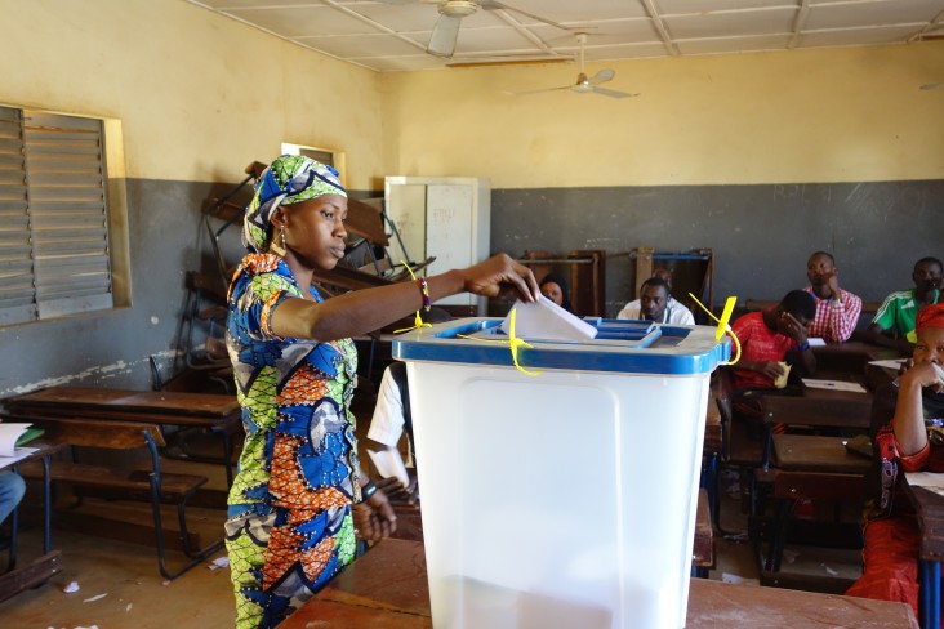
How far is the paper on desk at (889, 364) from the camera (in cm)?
407.4
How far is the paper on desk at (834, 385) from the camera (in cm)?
398.0
